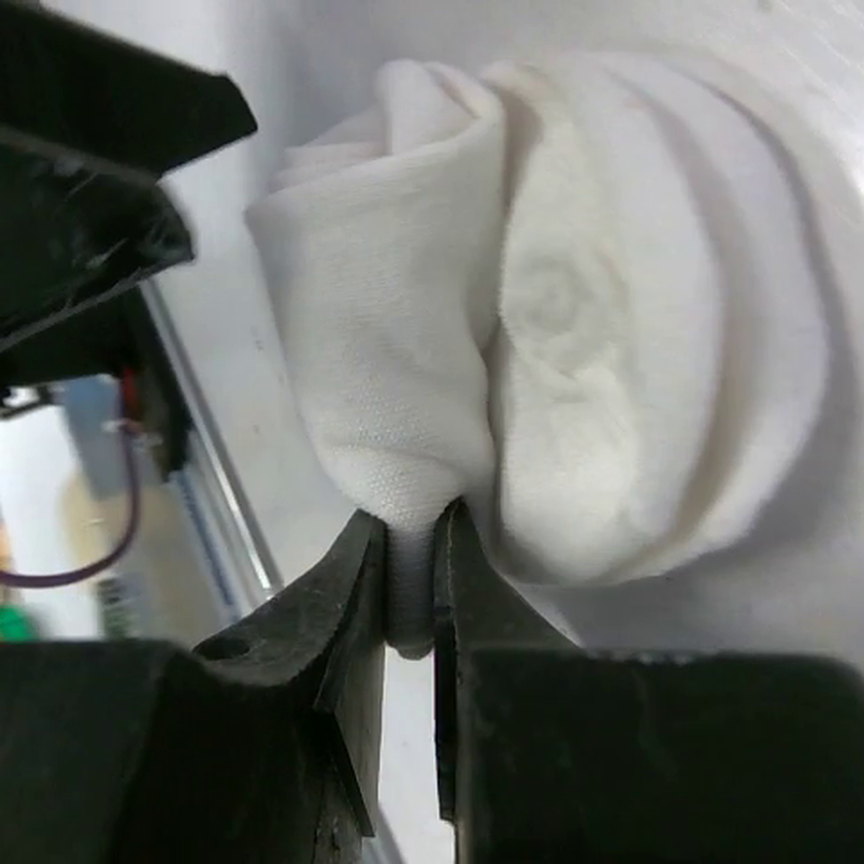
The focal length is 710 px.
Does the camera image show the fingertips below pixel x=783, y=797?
no
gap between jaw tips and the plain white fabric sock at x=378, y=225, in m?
0.064 m
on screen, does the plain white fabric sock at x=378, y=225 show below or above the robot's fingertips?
above
